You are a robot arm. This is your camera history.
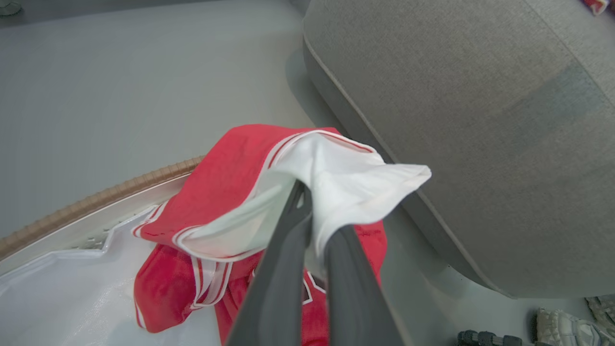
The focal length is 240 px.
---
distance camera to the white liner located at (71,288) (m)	0.185
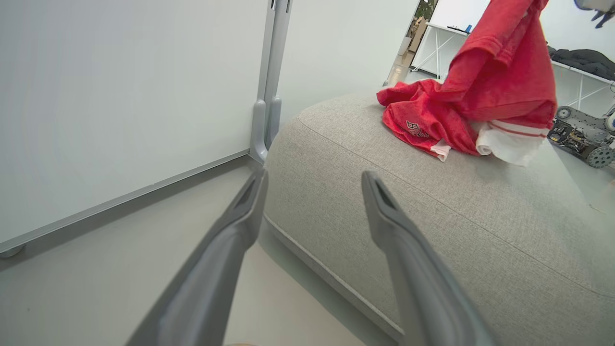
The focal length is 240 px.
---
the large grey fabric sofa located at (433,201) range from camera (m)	0.302
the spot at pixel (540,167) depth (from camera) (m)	0.393
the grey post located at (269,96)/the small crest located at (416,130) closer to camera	small crest
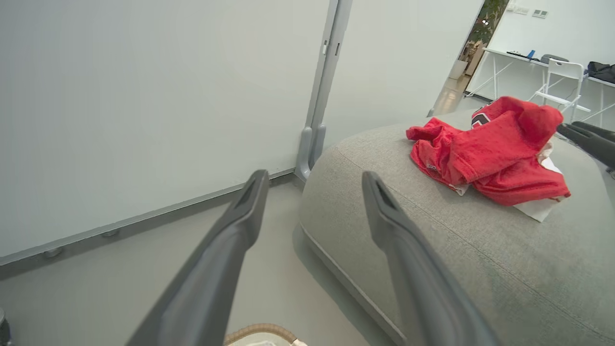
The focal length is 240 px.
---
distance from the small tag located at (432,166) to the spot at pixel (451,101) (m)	3.533
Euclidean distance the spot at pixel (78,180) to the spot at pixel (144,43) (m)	0.286
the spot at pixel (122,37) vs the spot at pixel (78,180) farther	spot at pixel (78,180)
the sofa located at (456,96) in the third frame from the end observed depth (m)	0.253
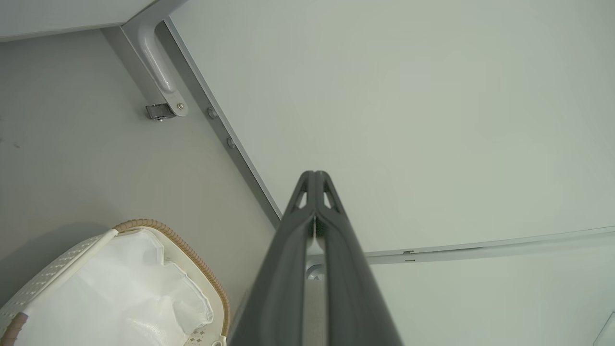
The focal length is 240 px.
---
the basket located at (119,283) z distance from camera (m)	0.363
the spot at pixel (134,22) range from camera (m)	0.421
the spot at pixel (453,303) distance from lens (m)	0.961
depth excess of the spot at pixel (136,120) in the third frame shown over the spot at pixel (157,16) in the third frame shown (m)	0.061
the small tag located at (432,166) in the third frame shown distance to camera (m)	0.405
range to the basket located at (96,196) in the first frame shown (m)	0.168
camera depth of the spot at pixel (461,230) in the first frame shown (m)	0.314
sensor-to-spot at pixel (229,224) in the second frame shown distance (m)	0.074
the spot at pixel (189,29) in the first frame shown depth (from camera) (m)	0.441
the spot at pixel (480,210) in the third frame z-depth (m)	0.357
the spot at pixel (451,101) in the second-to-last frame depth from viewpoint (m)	3.289
